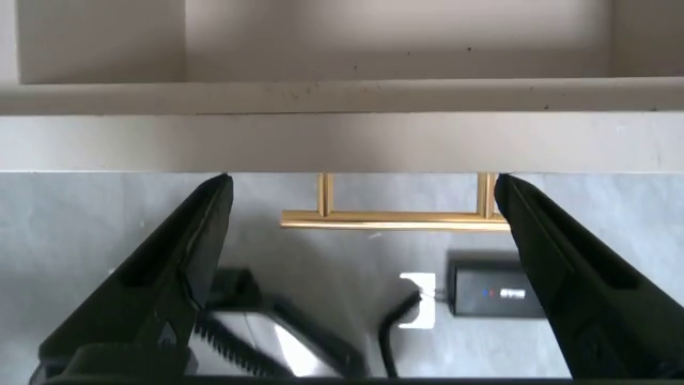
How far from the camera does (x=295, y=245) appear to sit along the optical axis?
0.639 m

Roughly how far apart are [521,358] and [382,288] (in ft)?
0.944

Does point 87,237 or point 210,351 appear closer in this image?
point 210,351

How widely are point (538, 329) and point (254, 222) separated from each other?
1.810 ft

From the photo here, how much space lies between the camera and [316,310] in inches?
25.91

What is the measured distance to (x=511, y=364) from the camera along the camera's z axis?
0.637 m

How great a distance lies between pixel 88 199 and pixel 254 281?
38.8 cm

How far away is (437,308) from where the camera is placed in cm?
63.7

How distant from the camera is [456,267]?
60.8cm

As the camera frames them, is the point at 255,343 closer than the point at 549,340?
Yes

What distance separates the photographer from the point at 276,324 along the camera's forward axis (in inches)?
16.59

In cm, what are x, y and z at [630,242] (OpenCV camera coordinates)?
(50.9, 8.6, 60.1)

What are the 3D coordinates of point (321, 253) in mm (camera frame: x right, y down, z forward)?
(-34, 111, 638)

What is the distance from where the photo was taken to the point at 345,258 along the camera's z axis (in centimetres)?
63.5

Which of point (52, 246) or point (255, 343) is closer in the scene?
point (255, 343)

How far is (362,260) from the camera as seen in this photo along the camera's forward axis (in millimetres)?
633

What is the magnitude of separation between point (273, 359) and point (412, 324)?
1.034 ft
